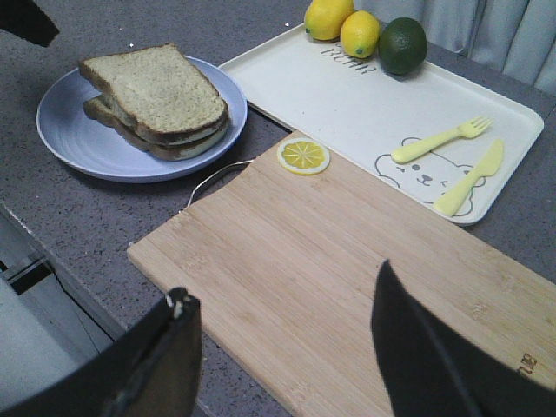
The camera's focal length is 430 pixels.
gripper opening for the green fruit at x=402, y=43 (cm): 6
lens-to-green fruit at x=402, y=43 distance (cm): 58
